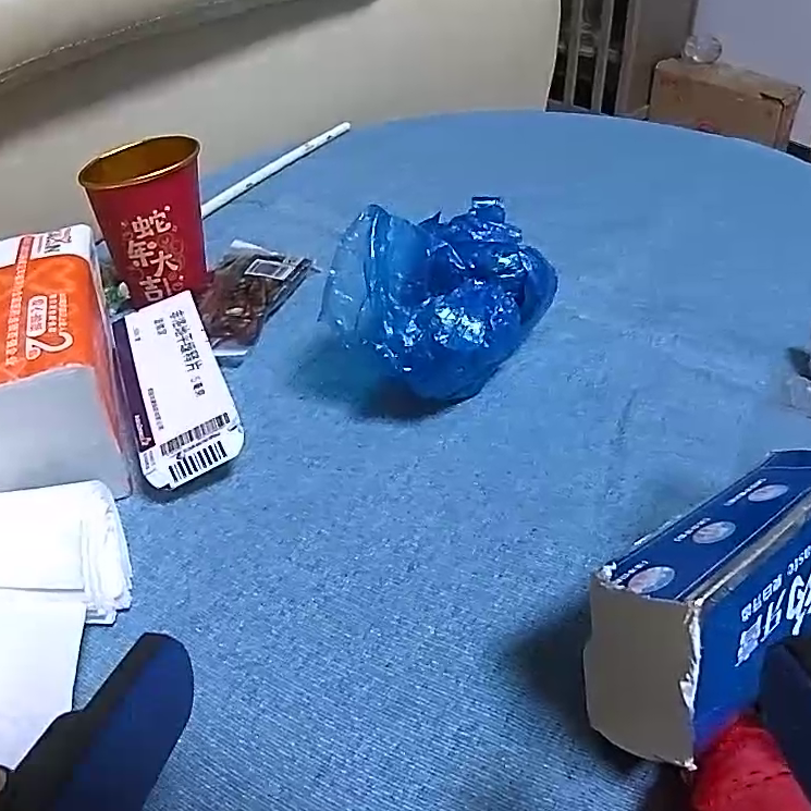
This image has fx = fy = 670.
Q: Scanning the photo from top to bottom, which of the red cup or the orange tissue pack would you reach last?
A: the orange tissue pack
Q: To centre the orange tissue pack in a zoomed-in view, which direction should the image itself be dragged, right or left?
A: right
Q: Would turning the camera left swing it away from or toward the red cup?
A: toward
